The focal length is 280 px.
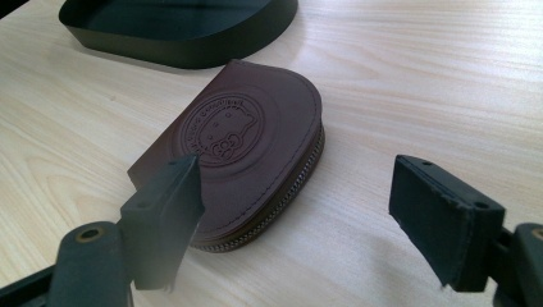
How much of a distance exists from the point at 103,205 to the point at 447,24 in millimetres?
271

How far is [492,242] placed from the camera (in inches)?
2.61

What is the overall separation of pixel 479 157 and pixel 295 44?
0.507ft

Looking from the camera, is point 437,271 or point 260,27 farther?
point 260,27

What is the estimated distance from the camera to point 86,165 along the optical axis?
0.207 meters

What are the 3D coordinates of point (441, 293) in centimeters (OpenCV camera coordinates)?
(7.1, 5.9, 11.5)

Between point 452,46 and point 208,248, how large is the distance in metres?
0.202

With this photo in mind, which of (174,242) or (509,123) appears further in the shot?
(509,123)

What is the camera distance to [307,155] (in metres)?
0.139

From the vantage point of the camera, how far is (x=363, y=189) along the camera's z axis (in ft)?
0.484

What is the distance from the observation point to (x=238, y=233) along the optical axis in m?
0.127

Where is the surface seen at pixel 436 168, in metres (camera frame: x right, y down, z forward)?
(0.051, 0.005, 0.085)

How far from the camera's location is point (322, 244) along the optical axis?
0.137 meters

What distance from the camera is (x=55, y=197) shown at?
19.5 centimetres

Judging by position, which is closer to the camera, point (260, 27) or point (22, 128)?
point (260, 27)

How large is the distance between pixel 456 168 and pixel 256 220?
4.17 inches

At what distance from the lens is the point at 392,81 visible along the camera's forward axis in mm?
184

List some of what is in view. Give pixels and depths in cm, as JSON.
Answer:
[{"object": "pouch", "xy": [245, 146], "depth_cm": 14.3}]
